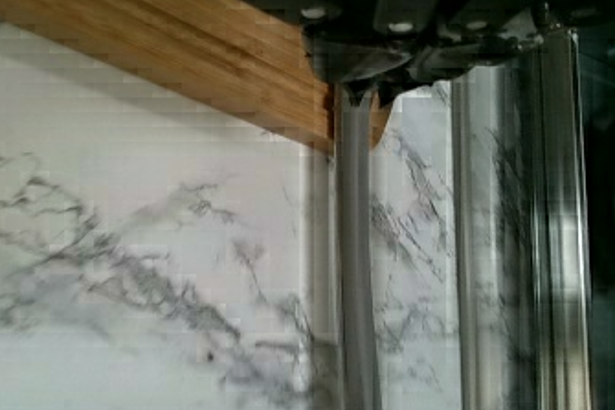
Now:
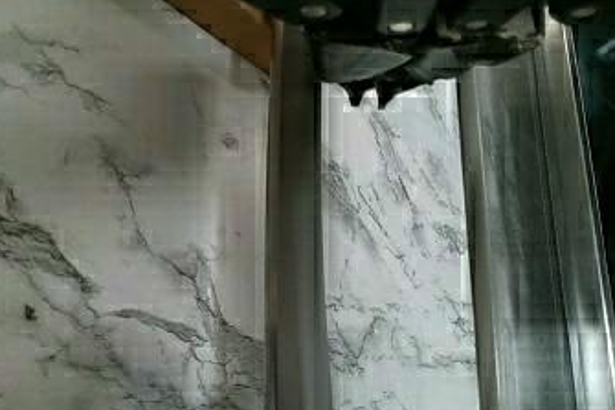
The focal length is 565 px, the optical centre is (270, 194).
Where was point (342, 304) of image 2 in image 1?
[387, 307]
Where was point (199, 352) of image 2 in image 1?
[300, 358]
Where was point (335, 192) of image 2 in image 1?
[380, 226]
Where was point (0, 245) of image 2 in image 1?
[192, 321]
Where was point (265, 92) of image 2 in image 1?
[330, 169]
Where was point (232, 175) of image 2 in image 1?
[312, 238]
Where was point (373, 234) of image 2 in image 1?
[409, 250]
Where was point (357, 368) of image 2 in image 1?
[398, 348]
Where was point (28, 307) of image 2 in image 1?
[209, 353]
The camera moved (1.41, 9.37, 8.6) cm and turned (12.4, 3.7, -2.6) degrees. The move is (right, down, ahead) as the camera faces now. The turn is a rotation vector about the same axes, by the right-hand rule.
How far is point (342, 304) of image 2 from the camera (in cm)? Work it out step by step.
Match in image 1: (387, 307)
Lens distortion: small
With the camera's turn undone = (387, 307) rotated by (-12.4, -3.7, 2.6) degrees = (348, 445)
Disparity in y = 445 − 304 = 141 px
Pixels from centre = 445 − 194 = 251 px
Depth = (focal length × move down − pixels from centre × move ahead) ÷ disparity = (565 × 9.37 − 251 × 8.6) ÷ 141 = (5294.05 − 2158.6) ÷ 141 = 3135.45 ÷ 141 = 22.2 cm
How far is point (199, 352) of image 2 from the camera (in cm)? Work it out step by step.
Match in image 1: (300, 358)
Lens distortion: small
With the camera's turn undone = (300, 358) rotated by (-12.4, -3.7, 2.6) degrees = (253, 502)
Disparity in y = 502 − 352 = 150 px
Pixels from centre = 502 − 194 = 308 px
Depth = (focal length × move down − pixels from centre × move ahead) ÷ disparity = (565 × 9.37 − 308 × 8.6) ÷ 150 = (5294.05 − 2648.8) ÷ 150 = 2645.25 ÷ 150 = 17.6 cm
